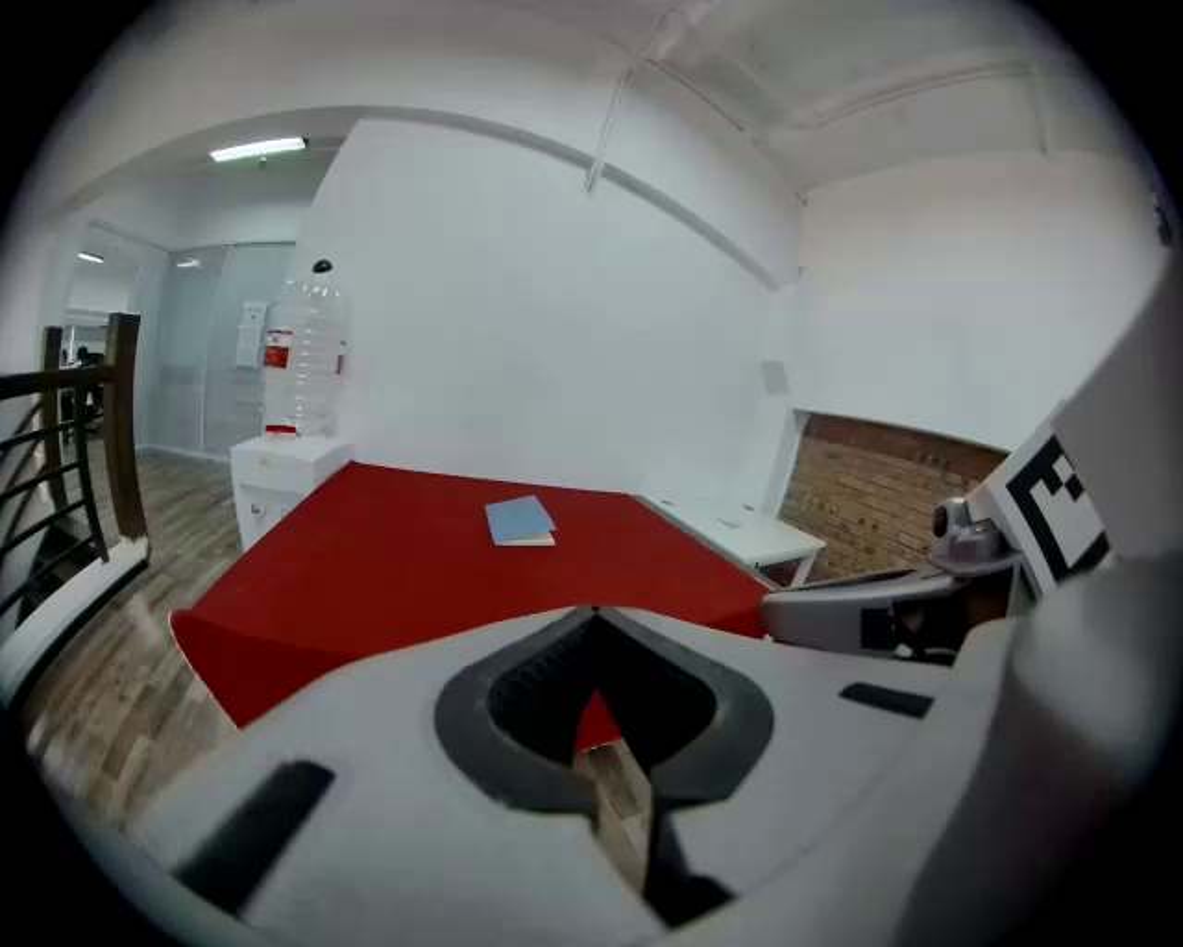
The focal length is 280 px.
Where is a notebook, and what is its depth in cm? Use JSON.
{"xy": [522, 522], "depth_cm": 70.5}
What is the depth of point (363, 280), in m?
0.684
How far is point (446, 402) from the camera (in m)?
0.925
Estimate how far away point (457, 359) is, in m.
0.901
